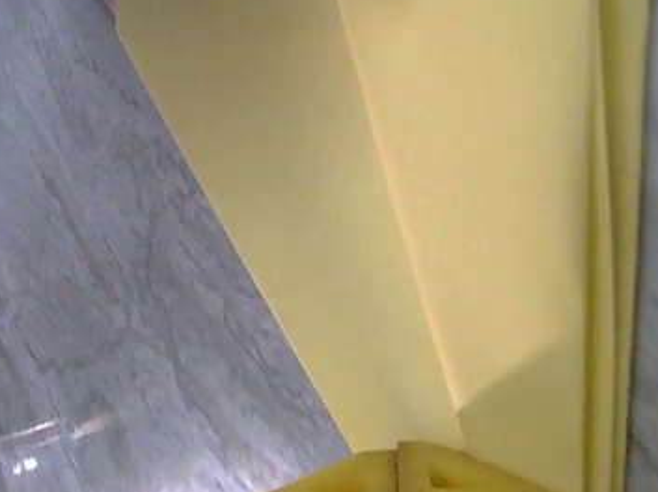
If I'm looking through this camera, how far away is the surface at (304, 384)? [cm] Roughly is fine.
Roughly 12 centimetres
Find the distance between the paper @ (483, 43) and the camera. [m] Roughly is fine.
Roughly 0.07 metres
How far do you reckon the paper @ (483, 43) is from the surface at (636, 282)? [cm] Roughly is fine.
Roughly 3 centimetres
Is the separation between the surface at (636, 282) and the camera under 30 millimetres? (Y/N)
N
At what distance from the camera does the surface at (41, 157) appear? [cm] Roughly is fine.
Roughly 19 centimetres
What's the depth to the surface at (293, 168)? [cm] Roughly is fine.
Roughly 10 centimetres
